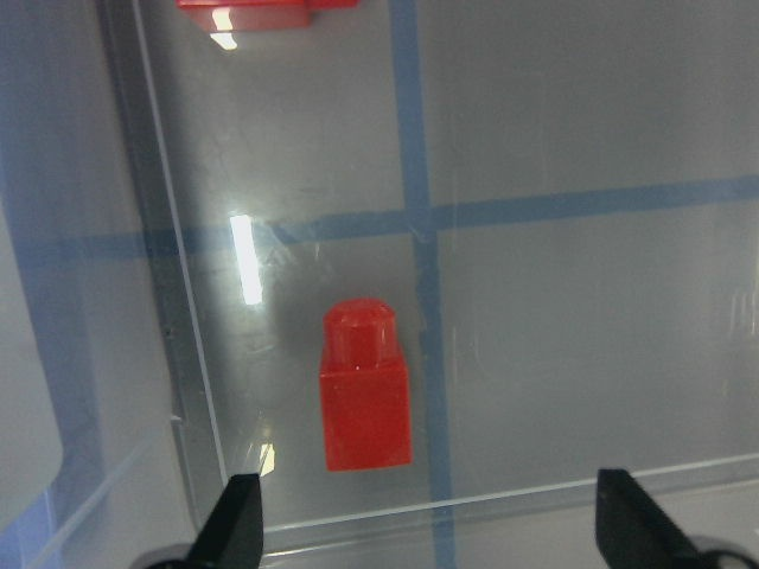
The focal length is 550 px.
Longest visible extent of the red block at <364, 372>? Roughly is fine.
Answer: around 6 centimeters
